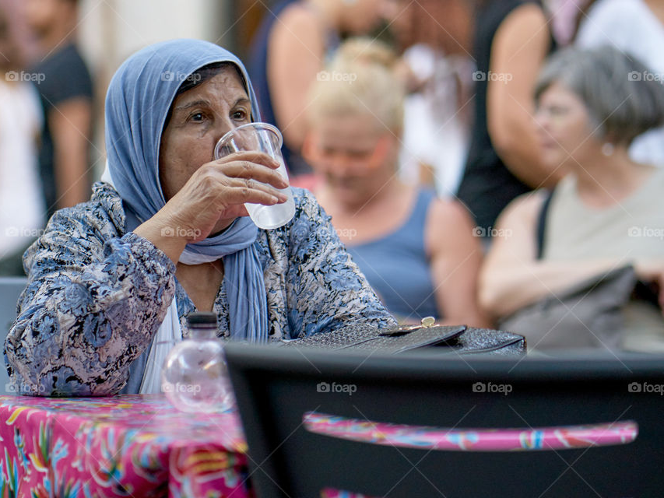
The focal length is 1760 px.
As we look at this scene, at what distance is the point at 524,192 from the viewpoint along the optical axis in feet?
22.6

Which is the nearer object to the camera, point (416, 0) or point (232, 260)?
point (232, 260)

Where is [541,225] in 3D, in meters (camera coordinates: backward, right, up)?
(-6.47, 0.77, 0.09)

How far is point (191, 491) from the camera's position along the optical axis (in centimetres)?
177

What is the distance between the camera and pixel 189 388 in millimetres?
2431

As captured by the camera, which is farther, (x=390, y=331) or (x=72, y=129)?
(x=72, y=129)

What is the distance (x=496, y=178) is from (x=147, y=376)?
3.92m

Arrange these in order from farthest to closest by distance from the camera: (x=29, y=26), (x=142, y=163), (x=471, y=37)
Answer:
1. (x=29, y=26)
2. (x=471, y=37)
3. (x=142, y=163)

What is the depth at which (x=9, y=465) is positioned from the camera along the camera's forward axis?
2.48 meters

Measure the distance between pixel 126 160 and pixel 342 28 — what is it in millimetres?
4512

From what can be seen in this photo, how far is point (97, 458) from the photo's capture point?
6.70 ft

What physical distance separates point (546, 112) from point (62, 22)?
11.3 ft

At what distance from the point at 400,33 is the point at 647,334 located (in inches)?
112

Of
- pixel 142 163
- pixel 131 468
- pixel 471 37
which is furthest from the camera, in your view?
pixel 471 37

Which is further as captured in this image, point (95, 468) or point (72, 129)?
point (72, 129)

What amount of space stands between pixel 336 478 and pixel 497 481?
16cm

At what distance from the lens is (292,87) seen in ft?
24.9

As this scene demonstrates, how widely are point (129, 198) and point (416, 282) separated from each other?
112 inches

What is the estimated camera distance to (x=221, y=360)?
2505 millimetres

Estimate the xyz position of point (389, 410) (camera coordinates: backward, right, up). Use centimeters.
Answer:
(-149, 5, -14)

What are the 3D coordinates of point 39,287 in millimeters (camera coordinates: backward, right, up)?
(-2968, -495, -65)

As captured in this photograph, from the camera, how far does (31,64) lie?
9771 mm

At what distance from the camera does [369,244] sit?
253 inches
